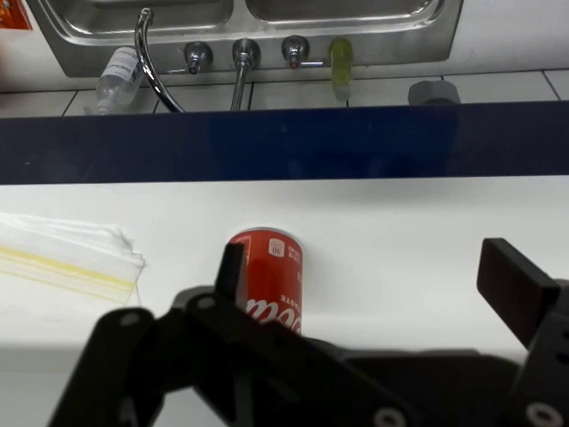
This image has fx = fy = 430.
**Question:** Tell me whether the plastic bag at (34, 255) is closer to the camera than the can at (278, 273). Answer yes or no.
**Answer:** no

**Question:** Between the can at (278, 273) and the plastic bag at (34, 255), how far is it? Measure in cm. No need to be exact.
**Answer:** approx 20 cm

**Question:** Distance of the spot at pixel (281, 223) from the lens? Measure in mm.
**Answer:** Roughly 298 mm.

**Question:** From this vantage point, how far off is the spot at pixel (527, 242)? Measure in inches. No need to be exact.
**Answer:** Its depth is about 12 in.

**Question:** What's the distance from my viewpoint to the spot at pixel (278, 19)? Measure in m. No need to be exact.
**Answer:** The spot at pixel (278, 19) sits about 0.86 m away.

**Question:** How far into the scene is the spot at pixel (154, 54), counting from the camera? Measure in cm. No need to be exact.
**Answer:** The spot at pixel (154, 54) sits about 91 cm away.

